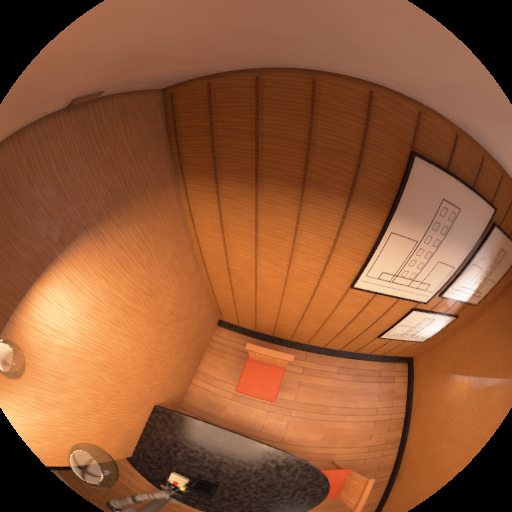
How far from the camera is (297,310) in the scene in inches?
70.72

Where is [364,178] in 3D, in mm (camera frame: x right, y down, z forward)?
(566, -404, 756)

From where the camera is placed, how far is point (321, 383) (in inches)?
79.52

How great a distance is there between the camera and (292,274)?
143.6cm

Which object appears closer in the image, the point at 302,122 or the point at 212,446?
the point at 302,122

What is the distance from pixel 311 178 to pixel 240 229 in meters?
0.62

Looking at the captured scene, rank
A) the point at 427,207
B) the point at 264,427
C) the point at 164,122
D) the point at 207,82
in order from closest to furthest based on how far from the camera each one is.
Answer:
1. the point at 207,82
2. the point at 427,207
3. the point at 164,122
4. the point at 264,427

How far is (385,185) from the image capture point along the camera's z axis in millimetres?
728

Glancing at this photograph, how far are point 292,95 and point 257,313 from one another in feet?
6.95

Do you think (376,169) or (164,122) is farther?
(164,122)

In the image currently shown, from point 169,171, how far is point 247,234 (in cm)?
72.9

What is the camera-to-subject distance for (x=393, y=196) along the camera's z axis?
0.74 m

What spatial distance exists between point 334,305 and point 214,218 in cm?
132.1

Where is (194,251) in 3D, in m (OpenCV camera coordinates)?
(-0.587, -0.043, 1.643)

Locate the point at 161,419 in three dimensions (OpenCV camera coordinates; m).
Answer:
(-0.962, 1.665, 1.093)

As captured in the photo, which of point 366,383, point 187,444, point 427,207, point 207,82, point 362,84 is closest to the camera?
point 362,84

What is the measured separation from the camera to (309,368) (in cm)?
220.6

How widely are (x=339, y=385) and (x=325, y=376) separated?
0.917 feet

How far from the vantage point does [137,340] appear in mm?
1028

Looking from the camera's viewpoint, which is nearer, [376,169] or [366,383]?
[376,169]

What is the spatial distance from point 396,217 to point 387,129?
0.50 metres

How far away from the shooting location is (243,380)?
170.4cm

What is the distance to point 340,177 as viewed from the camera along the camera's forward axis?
2.642ft
